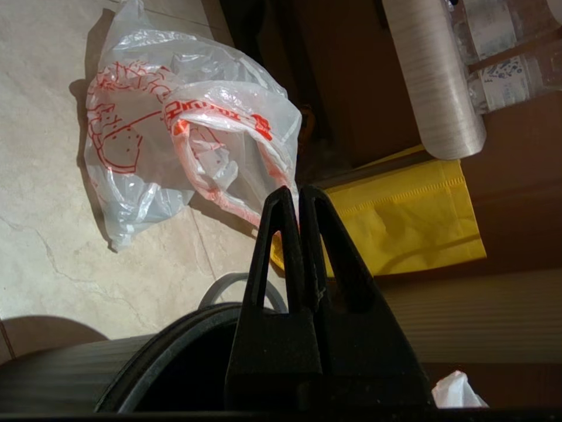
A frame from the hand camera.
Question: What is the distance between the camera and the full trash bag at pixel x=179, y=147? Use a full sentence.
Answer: The full trash bag at pixel x=179, y=147 is at a depth of 15.2 in.

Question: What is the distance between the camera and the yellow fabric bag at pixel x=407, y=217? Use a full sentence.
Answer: The yellow fabric bag at pixel x=407, y=217 is at a depth of 25.3 in.

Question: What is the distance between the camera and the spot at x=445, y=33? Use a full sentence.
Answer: The spot at x=445, y=33 is at a depth of 21.1 in.

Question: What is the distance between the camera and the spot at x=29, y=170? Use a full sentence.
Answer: The spot at x=29, y=170 is at a depth of 16.2 in.

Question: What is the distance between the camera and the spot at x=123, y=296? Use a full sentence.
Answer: The spot at x=123, y=296 is at a depth of 18.3 in.

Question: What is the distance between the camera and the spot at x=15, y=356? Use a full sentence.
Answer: The spot at x=15, y=356 is at a depth of 14.1 in.

